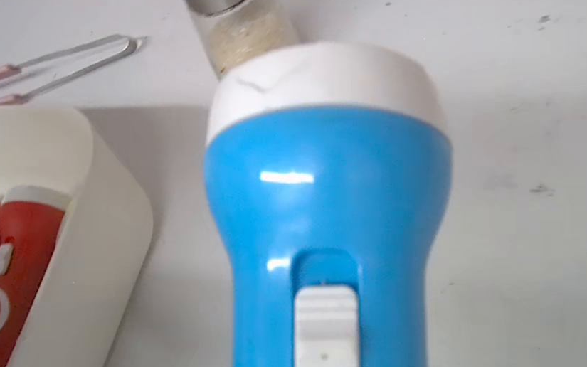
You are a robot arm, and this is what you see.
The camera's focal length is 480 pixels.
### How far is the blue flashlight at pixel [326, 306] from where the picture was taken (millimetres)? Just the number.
69

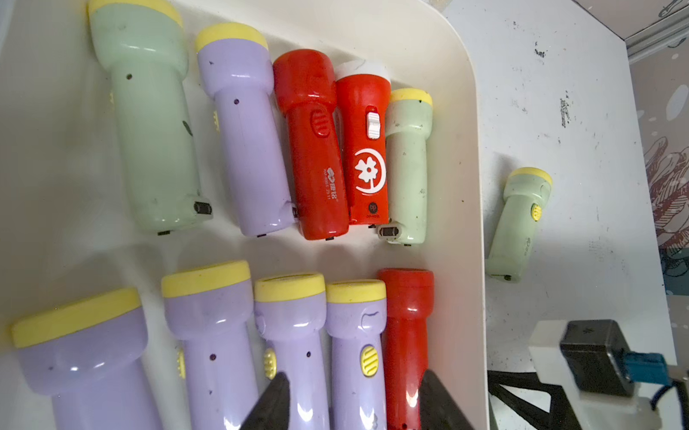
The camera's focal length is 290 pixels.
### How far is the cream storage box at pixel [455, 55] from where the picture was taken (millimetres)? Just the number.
232

